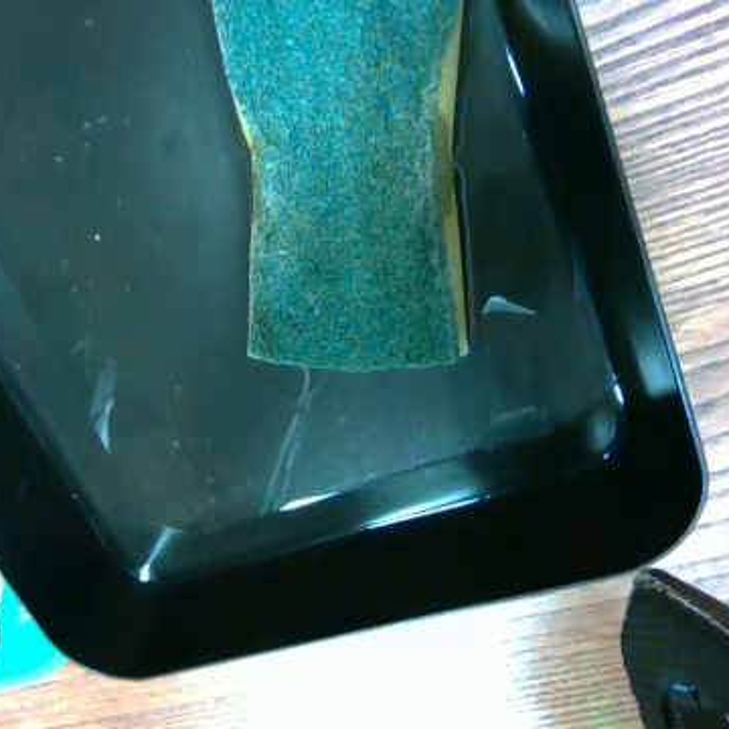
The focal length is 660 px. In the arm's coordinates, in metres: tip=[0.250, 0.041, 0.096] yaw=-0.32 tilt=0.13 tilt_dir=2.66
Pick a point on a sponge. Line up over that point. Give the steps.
Sponge: pixel (353, 203)
Where the gripper would land: (352, 345)
Gap right in the image ≈ 0.001 m
Gap up in the image ≈ 0.045 m
Image right, in the arm's axes = (cos(yaw), sin(yaw)) = (cos(-0.32), sin(-0.32)) = (0.949, -0.315)
Image up, in the arm's axes = (-sin(yaw), cos(yaw)) = (0.315, 0.949)
Move = gap right · image right + gap up · image up = 0.001 · (0.949, -0.315) + 0.045 · (0.315, 0.949) = (0.015, 0.042) m
Goal = tip + move = (0.250, 0.041) + (0.015, 0.042) = (0.265, 0.083) m
Distance to move = √(0.015² + 0.042²) = 0.045 m
Already lined up (within 0.02 m)? 0.045 ≥ 0.02, so no
